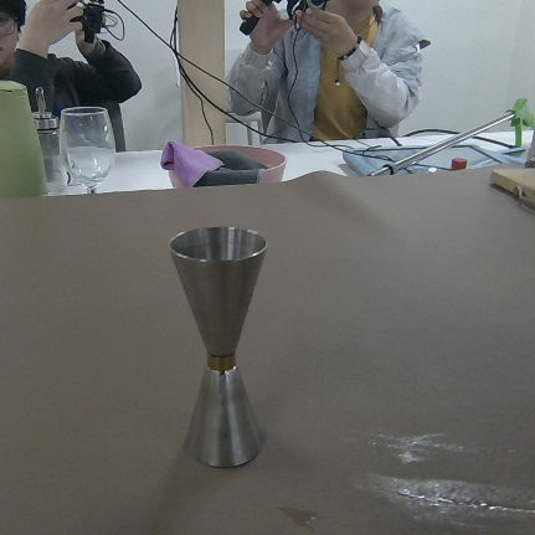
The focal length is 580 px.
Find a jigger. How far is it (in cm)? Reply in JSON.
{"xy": [226, 273], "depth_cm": 25.5}
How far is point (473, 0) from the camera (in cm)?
273.3
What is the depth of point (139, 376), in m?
0.370
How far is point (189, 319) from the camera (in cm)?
43.7
